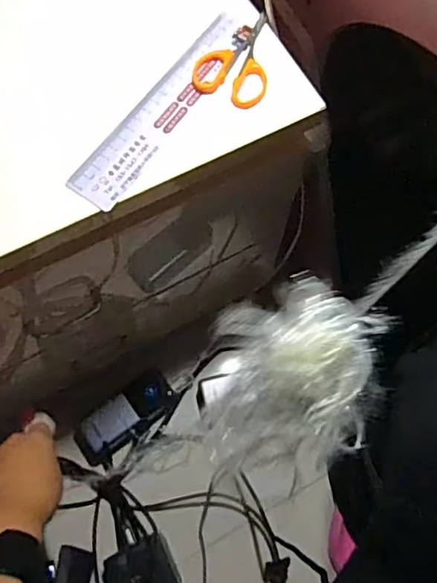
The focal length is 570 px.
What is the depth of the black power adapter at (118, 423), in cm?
76.0
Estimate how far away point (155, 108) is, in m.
0.429
